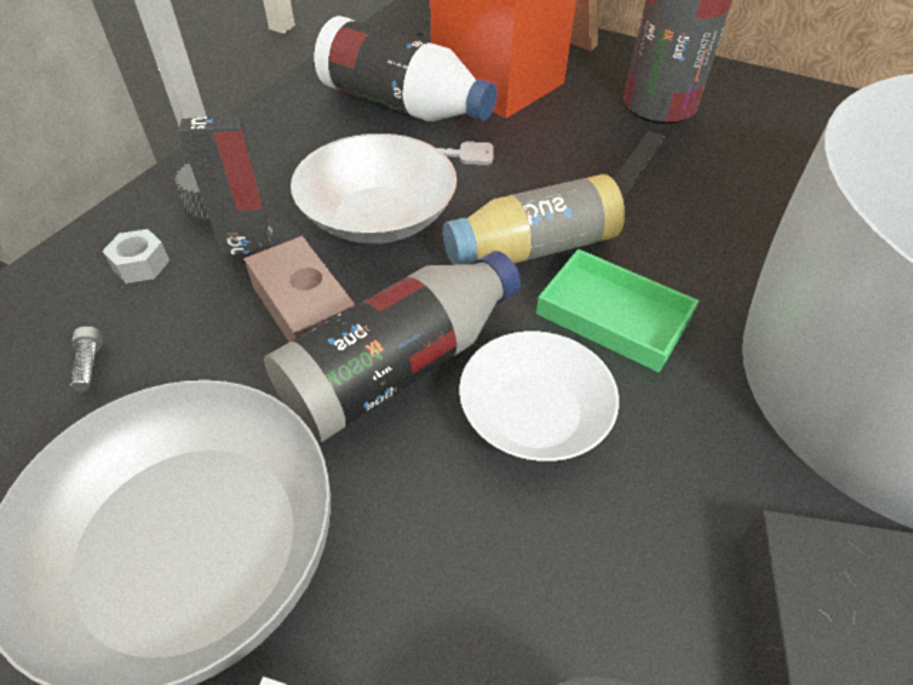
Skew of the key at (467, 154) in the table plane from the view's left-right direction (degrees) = 3 degrees
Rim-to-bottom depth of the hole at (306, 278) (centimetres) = 1cm
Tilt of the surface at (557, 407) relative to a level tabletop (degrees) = 0 degrees
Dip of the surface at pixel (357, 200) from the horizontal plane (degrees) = 1 degree
